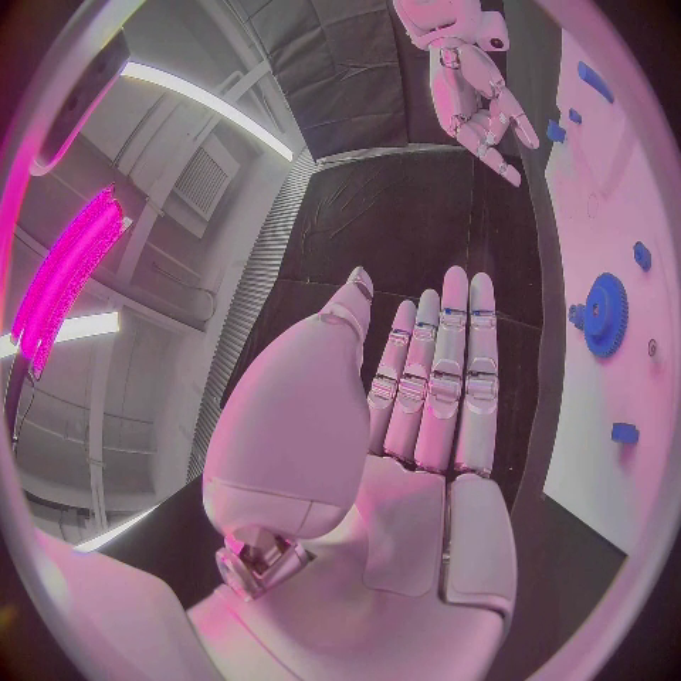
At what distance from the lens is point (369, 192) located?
946 millimetres

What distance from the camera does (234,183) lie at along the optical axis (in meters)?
1.774

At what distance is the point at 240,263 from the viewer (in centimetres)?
152.7

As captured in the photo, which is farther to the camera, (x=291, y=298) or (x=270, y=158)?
(x=270, y=158)

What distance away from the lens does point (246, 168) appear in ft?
5.994

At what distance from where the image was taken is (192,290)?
5.453 ft

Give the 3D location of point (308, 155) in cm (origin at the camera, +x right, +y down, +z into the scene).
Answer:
(-31.4, -136.2, 143.2)

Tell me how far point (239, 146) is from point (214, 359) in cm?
197.6

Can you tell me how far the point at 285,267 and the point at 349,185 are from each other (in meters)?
0.576

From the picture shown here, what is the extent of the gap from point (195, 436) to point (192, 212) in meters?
1.775

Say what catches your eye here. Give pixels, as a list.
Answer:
- gear (606, 314)

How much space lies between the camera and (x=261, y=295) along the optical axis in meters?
1.220

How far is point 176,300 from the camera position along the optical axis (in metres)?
1.504

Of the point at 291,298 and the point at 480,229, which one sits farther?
the point at 291,298

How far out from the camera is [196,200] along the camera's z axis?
1452mm

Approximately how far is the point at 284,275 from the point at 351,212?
0.504 metres

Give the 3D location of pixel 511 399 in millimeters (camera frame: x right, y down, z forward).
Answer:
(542, 149, 471)

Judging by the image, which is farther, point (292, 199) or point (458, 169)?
point (292, 199)
